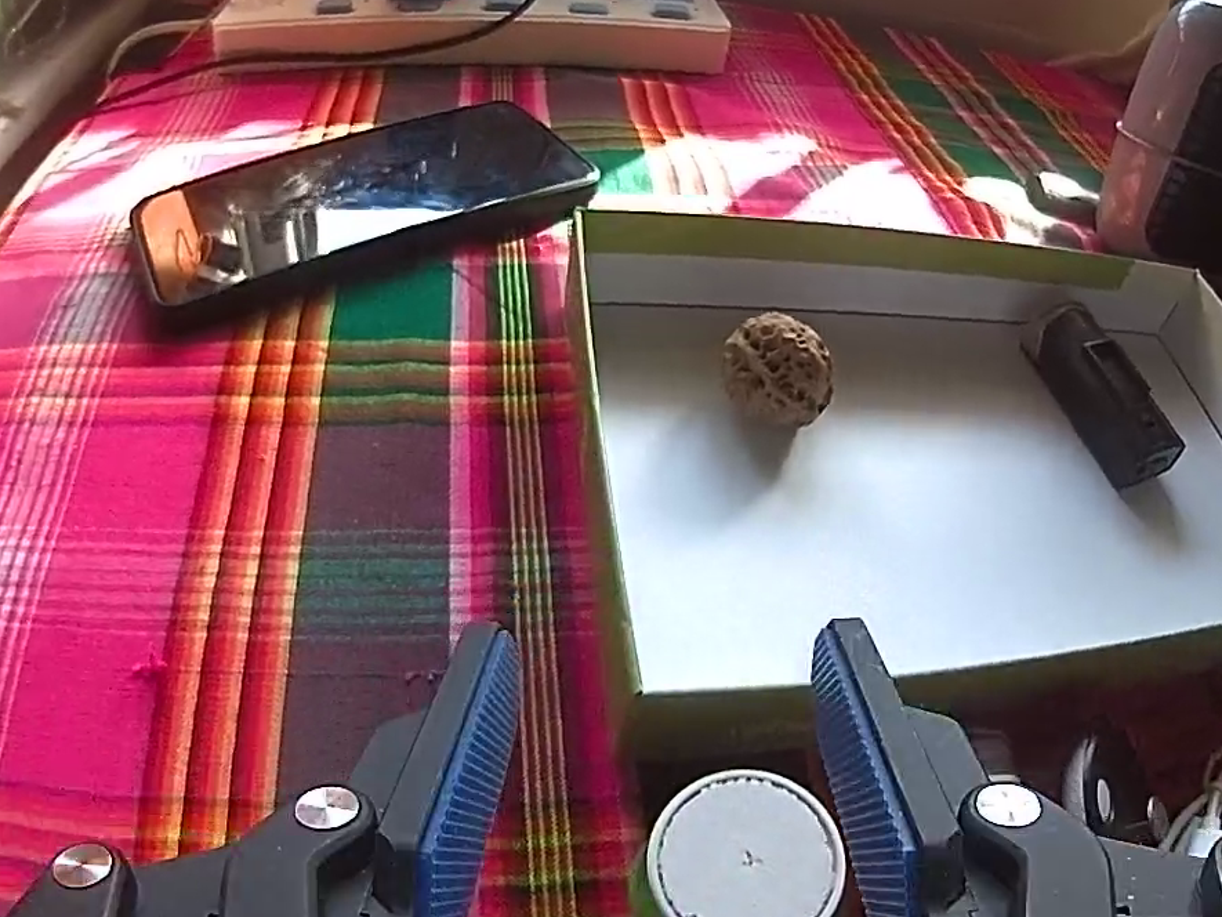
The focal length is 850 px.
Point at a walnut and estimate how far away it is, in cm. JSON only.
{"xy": [772, 356], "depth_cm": 22.0}
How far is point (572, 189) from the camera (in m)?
0.288
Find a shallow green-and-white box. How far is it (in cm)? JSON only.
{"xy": [941, 507], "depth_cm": 22.6}
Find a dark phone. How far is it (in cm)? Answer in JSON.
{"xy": [304, 220], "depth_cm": 25.5}
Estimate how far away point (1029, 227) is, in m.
0.346
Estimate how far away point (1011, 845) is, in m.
0.070
